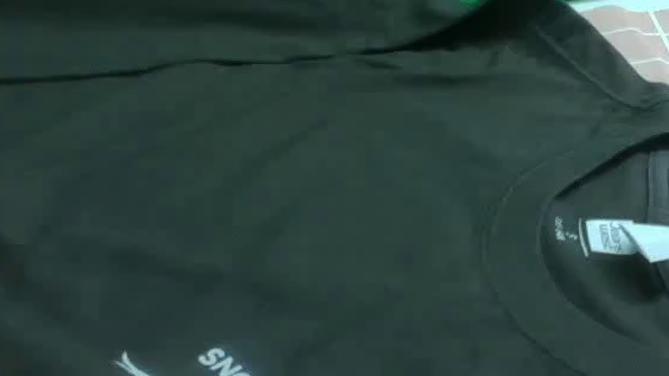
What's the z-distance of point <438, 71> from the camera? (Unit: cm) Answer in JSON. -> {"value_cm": 57.1}
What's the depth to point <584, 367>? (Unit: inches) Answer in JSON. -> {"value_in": 14.6}
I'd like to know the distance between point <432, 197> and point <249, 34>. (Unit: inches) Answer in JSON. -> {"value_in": 7.6}
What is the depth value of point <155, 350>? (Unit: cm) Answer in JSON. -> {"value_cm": 39.6}
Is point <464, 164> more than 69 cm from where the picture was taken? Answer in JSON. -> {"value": false}
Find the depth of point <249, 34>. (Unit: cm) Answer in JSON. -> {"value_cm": 61.4}
